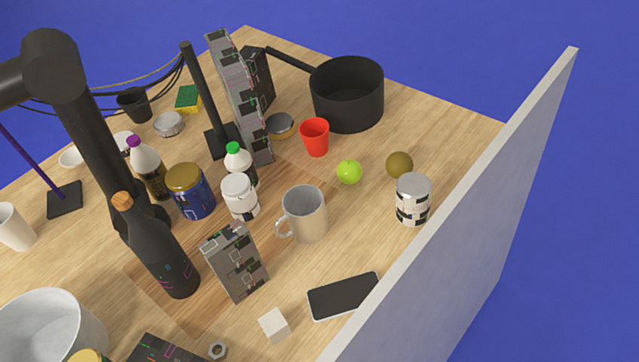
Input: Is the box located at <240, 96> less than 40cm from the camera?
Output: no
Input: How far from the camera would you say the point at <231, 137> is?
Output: 125.4cm
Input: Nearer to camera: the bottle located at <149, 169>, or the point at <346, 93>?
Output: the bottle located at <149, 169>
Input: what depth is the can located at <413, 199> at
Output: 92.4cm
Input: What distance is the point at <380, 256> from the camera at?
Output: 96.7cm
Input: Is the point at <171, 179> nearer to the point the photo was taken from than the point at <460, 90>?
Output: yes
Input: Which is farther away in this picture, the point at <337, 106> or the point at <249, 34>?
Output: the point at <249, 34>
